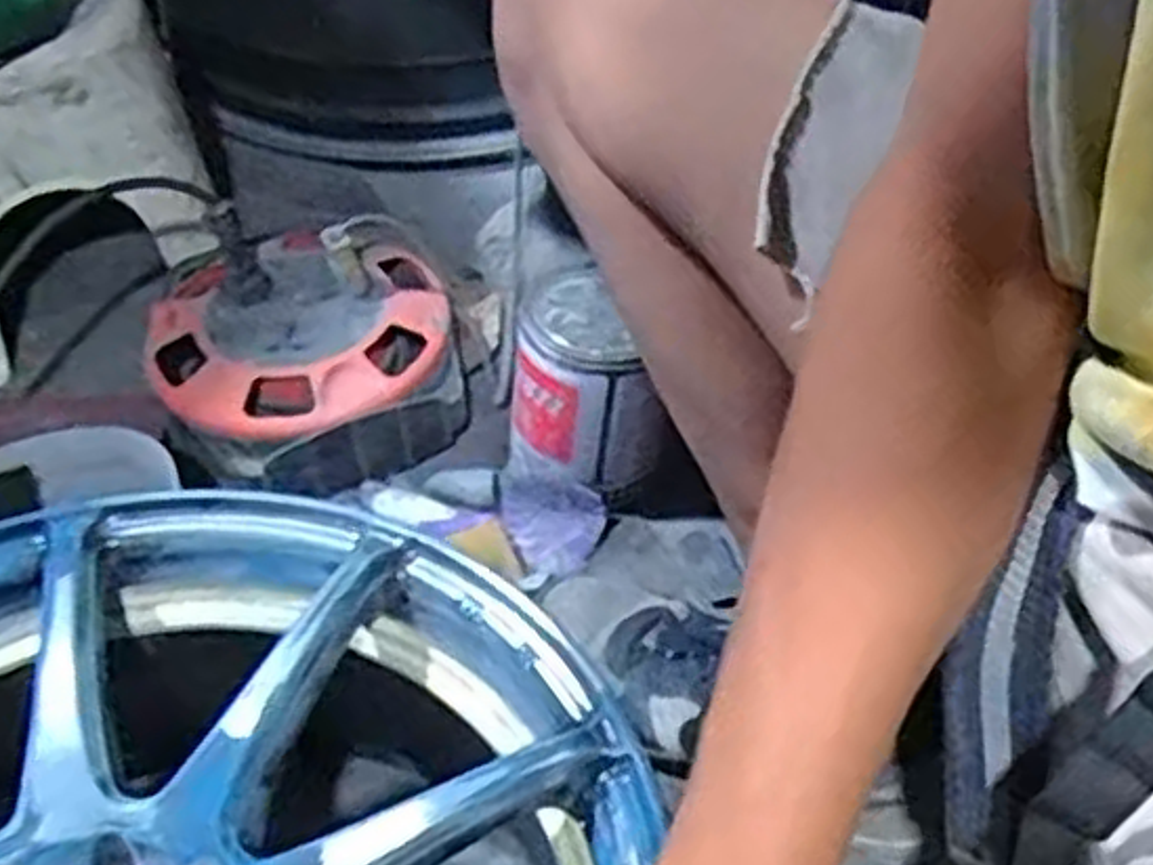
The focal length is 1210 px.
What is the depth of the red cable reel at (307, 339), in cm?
84.5
